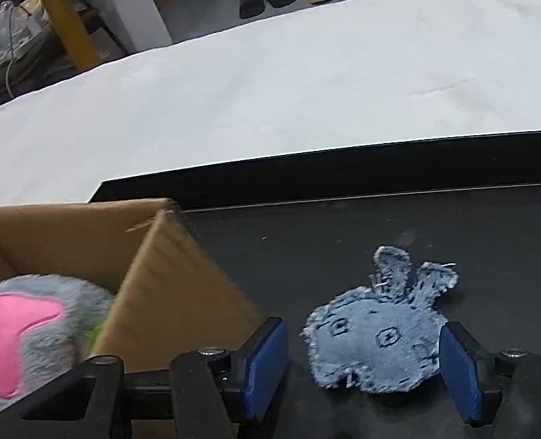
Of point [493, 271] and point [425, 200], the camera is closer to point [493, 271].
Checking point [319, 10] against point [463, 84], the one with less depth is point [463, 84].
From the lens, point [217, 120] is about 44.2 centimeters away.
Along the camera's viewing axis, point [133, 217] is 19.2 centimeters out.
